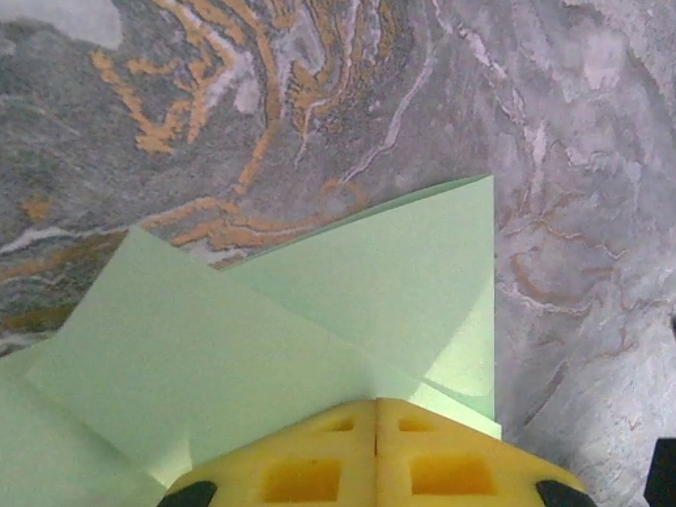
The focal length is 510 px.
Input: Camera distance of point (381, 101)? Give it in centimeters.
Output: Somewhere near 8.3 centimeters.
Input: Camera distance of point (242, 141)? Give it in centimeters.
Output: Somewhere near 6.9 centimeters.
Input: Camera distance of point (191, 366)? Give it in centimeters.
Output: Somewhere near 6.8 centimeters.
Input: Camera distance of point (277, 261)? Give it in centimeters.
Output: Somewhere near 7.5 centimeters.
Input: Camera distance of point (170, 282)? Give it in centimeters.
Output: Somewhere near 6.4 centimeters.
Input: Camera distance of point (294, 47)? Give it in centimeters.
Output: Somewhere near 7.1 centimeters.
